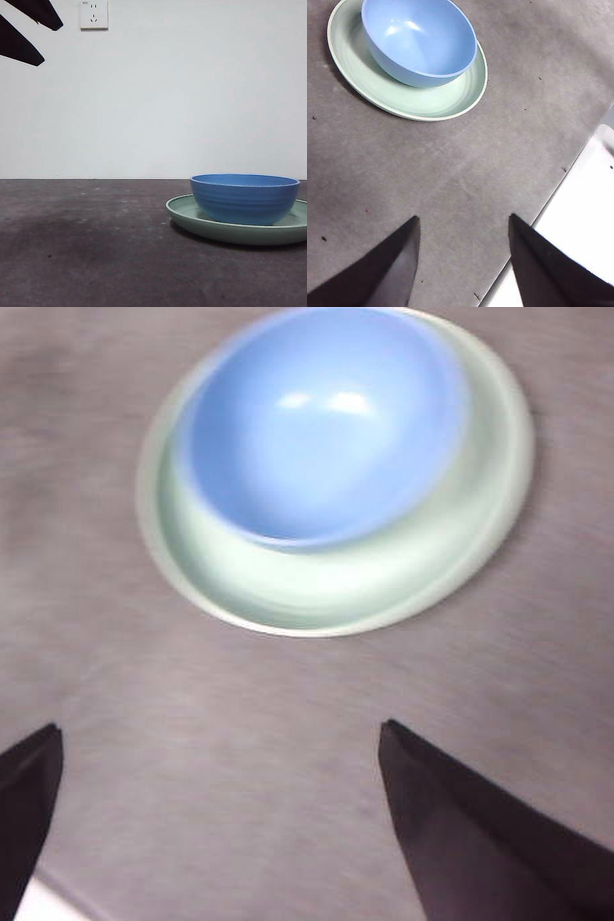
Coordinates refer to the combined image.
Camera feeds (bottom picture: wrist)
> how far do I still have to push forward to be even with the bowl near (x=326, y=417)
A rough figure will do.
about 27 centimetres
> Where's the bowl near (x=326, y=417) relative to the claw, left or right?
right
